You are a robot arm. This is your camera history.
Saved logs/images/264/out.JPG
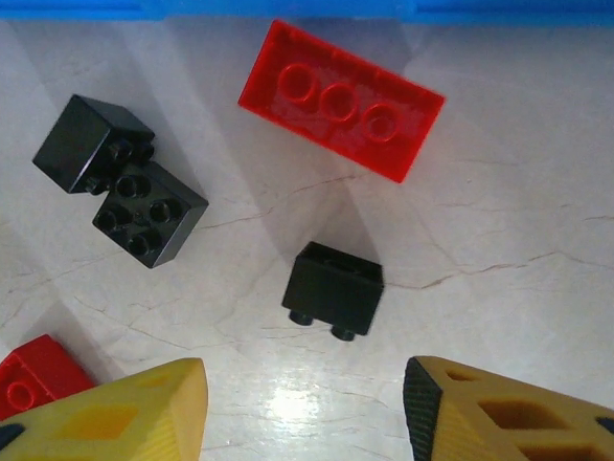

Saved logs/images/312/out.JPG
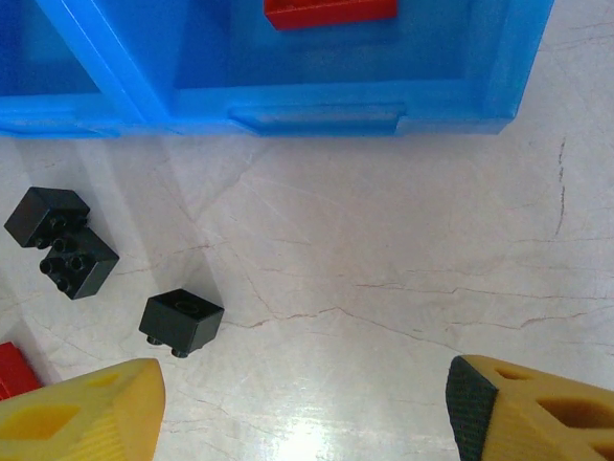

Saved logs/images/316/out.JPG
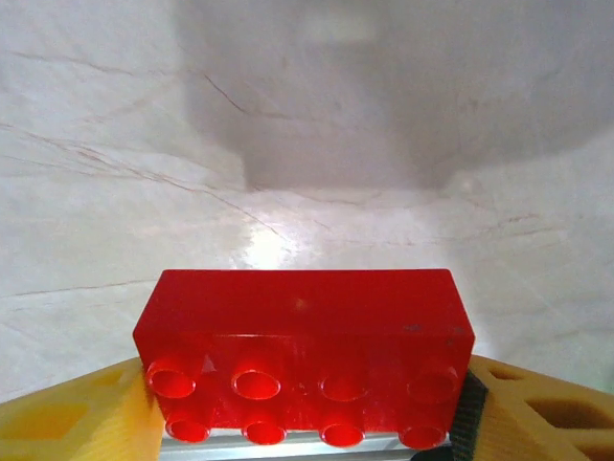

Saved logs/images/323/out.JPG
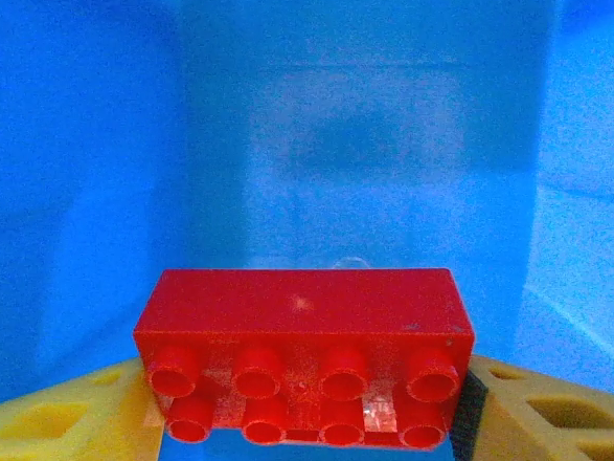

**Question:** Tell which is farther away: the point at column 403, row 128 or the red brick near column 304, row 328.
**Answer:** point at column 403, row 128

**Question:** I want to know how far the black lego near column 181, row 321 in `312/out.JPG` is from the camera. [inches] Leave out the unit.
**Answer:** 8.3

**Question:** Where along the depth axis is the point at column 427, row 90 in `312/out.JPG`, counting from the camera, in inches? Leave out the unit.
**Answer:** 6.1

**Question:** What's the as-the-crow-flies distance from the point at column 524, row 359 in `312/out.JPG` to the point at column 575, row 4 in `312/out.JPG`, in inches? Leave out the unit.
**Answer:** 6.6

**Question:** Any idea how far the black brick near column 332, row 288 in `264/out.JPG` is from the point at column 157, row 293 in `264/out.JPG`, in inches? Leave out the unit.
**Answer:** 3.5

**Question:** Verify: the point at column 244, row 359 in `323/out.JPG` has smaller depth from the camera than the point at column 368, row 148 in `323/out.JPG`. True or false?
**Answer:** True

